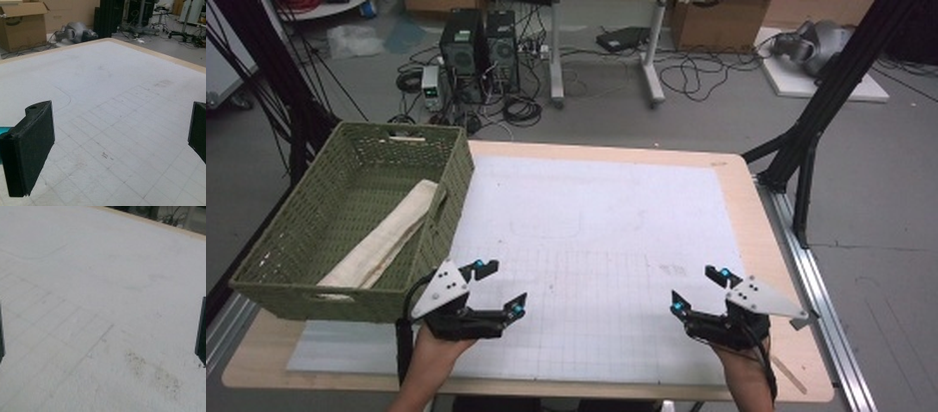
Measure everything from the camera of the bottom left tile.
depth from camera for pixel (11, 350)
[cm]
Approximately 21.6 centimeters.
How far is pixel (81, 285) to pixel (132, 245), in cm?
Approximately 13.1 centimeters.
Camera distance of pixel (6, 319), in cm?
Approximately 24.2 centimeters.
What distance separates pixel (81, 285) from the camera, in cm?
Approximately 30.0 centimeters.
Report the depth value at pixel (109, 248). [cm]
Approximately 38.0 centimeters.
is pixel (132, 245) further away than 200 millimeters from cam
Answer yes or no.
Yes.
